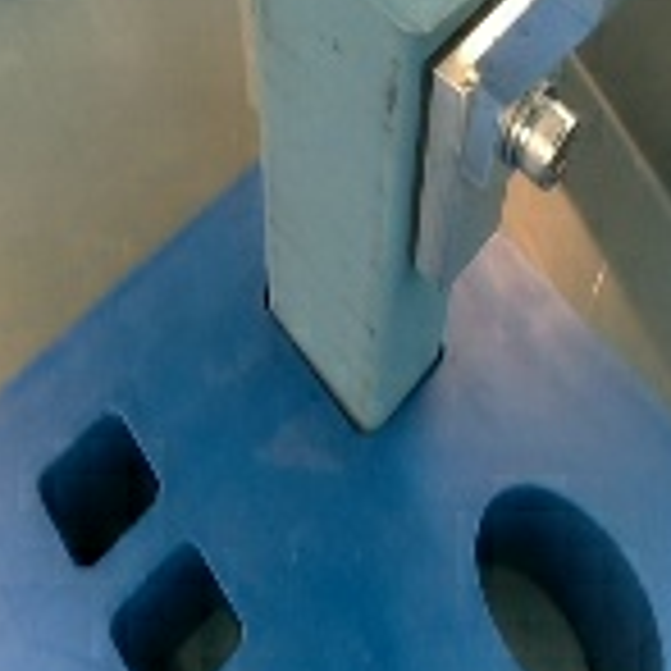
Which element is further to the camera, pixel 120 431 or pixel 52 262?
pixel 52 262

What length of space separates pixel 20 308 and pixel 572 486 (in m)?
0.186

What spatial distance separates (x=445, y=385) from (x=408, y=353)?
19mm

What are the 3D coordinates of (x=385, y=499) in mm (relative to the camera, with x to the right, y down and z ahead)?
(12, 28, 166)

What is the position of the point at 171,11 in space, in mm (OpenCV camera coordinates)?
(-70, -104, 299)

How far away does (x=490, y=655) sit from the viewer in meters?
0.152

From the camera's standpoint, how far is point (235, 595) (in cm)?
15.8

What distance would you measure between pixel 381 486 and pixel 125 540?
5.9 cm

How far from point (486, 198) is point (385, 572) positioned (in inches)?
2.63

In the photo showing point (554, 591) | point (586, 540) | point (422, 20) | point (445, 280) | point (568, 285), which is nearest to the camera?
point (422, 20)

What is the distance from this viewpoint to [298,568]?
0.525 ft

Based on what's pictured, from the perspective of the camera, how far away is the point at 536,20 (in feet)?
0.322

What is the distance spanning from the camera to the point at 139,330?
18.5 cm

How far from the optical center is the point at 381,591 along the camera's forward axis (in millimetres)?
157

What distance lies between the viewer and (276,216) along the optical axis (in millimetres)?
158

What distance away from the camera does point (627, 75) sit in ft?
0.866

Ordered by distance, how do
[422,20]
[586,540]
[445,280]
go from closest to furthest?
[422,20]
[445,280]
[586,540]

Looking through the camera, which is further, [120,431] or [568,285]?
[568,285]

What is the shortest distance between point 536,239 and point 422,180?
0.139m

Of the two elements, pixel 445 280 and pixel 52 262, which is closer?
pixel 445 280

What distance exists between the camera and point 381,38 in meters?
0.108

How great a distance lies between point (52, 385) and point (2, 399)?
1.2cm

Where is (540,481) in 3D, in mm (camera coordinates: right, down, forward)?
(48, 25, 167)
